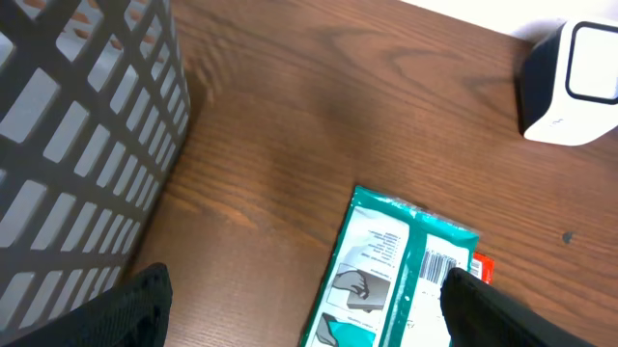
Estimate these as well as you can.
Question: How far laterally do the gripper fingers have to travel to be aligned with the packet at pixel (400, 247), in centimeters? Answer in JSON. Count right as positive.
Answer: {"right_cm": 8.8}

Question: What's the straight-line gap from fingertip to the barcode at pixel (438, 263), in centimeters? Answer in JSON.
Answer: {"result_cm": 25.5}

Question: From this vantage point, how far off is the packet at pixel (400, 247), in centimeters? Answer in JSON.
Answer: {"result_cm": 30.9}

